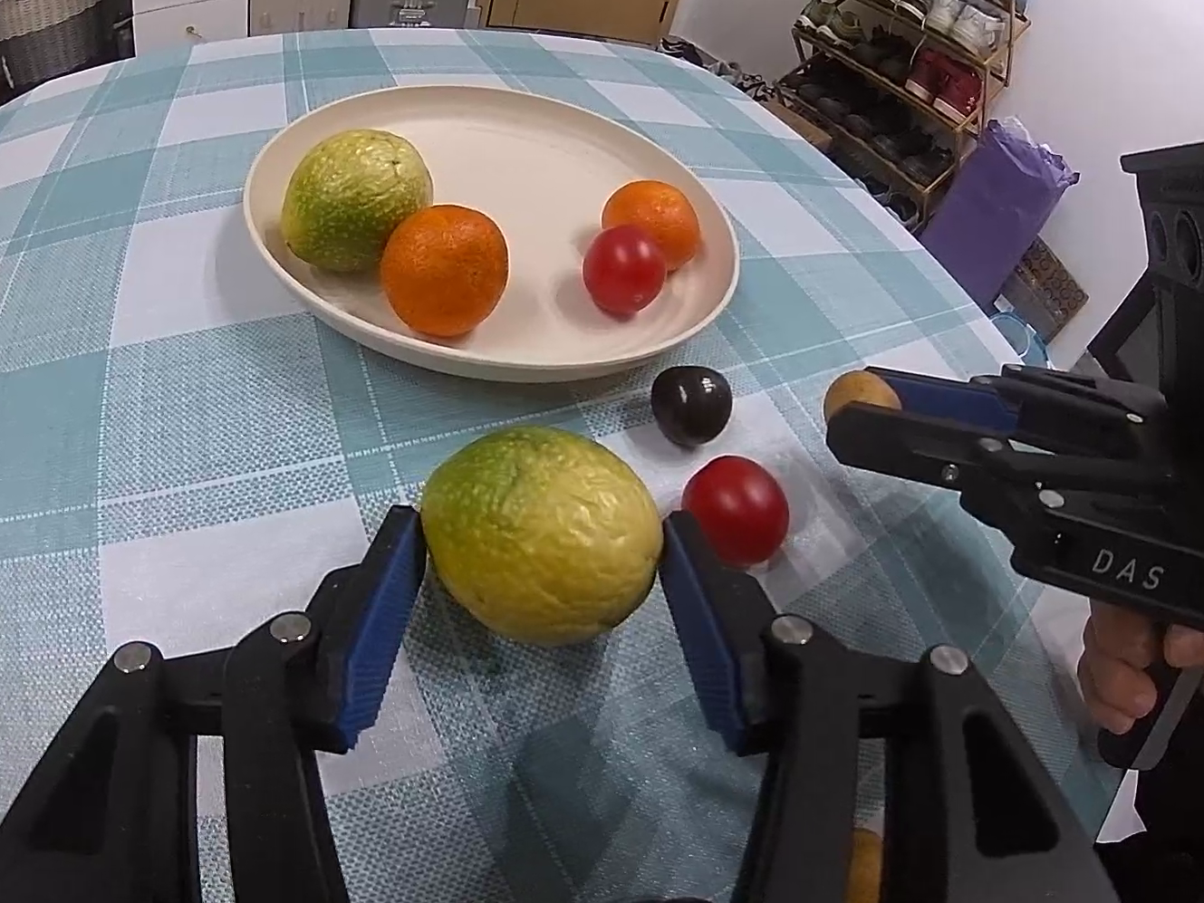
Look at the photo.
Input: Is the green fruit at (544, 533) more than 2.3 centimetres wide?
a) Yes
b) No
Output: a)
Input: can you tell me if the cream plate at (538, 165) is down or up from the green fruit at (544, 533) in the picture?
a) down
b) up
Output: b)
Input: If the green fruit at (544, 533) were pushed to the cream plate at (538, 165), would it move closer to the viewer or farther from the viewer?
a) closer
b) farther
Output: b)
